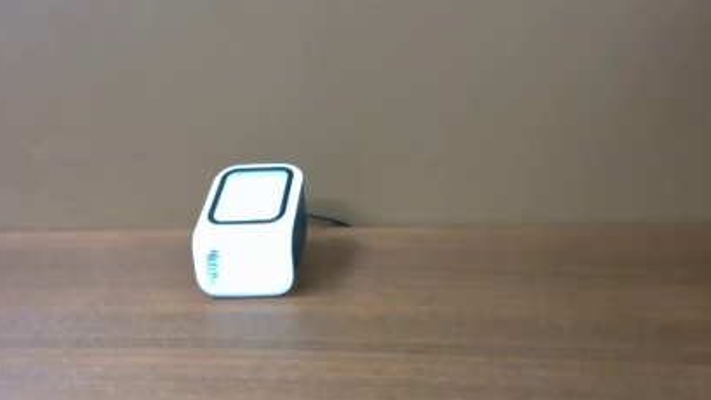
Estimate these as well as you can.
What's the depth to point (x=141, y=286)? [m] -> 0.552 metres
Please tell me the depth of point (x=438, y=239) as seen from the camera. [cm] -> 59.6 centimetres
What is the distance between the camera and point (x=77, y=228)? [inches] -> 27.8 inches
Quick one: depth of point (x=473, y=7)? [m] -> 0.538 metres
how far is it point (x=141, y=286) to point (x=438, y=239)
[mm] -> 298 millimetres
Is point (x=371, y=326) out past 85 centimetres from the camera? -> No
